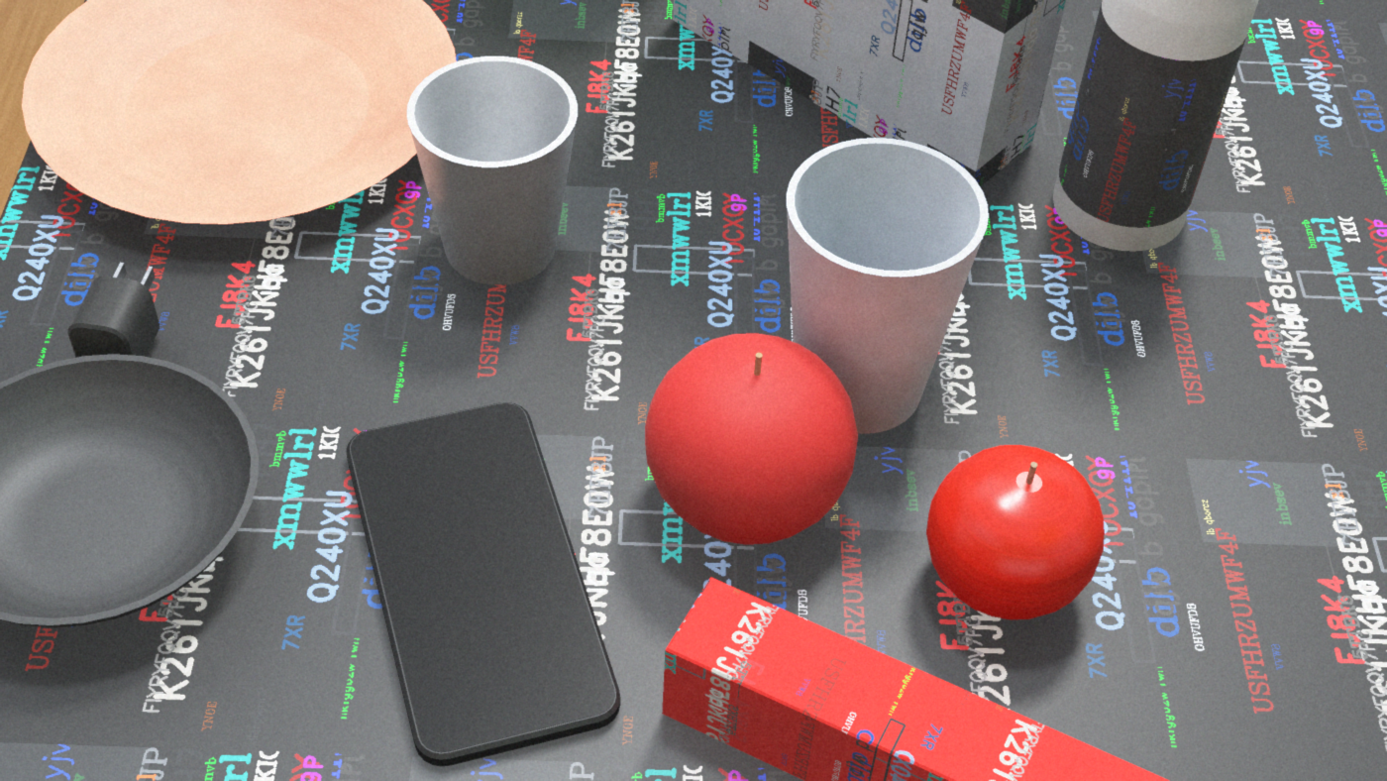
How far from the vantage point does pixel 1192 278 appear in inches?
32.71

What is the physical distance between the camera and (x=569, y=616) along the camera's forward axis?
68.6cm

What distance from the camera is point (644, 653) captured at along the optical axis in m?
0.686

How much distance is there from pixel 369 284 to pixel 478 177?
0.296 feet

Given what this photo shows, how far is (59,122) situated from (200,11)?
106mm

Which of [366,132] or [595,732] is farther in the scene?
[366,132]

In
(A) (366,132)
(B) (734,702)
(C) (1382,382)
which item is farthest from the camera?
(A) (366,132)

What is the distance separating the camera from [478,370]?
77.7 centimetres

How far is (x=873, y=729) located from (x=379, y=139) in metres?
0.394

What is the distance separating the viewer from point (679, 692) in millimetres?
652

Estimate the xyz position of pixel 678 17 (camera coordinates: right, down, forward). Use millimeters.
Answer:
(-8, -192, 936)

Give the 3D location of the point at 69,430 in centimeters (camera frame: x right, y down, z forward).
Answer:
(-25.3, 1.6, 73.5)

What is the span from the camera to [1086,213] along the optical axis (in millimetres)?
835

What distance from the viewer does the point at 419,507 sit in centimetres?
71.7

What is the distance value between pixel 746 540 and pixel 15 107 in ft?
5.092

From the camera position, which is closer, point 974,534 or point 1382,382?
point 974,534

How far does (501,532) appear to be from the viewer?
0.711 m
